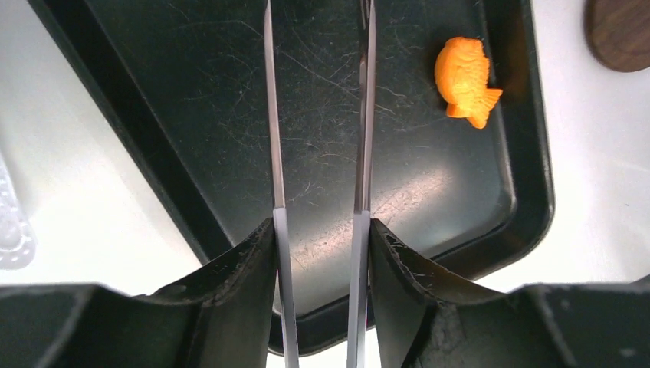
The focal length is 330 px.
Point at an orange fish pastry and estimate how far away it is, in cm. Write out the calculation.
Location: (464, 70)
Endpoints: (440, 93), (489, 75)
Size in the image = sqrt((489 - 440)^2 + (93 - 75)^2) = 52 px
True size ≈ 3.3 cm
Depth = focal length * true size / size in the image = 330 * 3.3 / 52 = 20.9 cm
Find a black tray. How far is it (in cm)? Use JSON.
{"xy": [152, 115], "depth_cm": 19.4}
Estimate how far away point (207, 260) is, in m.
0.21
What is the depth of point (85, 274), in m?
0.22
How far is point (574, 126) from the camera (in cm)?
24.8
